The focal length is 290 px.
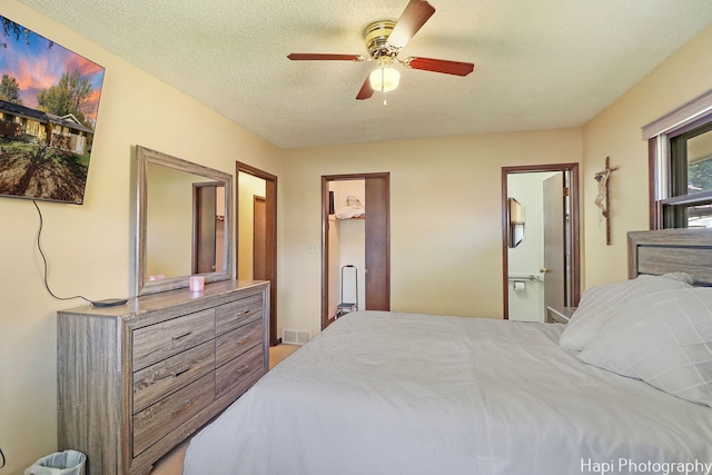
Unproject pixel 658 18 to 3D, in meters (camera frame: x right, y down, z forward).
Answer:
(1.60, -1.16, 1.54)

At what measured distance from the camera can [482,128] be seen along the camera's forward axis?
3.10 m

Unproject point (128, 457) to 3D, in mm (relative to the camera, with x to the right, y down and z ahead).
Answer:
(-1157, 1120, 1479)

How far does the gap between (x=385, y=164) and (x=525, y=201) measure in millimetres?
2268

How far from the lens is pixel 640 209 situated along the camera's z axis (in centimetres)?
217

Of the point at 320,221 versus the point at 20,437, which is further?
the point at 320,221

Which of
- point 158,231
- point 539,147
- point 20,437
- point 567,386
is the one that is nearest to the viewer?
point 567,386

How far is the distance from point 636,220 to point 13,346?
3.93 m

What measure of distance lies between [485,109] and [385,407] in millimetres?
2633

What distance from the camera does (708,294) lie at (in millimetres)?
1120

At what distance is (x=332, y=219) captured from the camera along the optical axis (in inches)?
179

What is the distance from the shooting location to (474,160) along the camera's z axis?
3.31m

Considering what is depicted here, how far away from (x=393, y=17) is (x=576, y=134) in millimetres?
2624

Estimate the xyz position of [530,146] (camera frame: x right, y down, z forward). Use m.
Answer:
(1.90, -0.99, 3.17)

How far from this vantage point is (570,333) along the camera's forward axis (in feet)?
4.95

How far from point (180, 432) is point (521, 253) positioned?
436 cm

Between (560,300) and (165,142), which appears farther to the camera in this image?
(560,300)

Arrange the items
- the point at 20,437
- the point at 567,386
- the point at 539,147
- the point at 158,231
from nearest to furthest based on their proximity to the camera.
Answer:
the point at 567,386
the point at 20,437
the point at 158,231
the point at 539,147

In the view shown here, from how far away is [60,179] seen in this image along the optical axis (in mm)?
1547

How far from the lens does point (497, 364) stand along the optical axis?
1.33 m

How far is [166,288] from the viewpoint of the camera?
215 cm

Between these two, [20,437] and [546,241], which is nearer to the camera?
[20,437]

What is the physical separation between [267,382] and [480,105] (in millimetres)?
2664
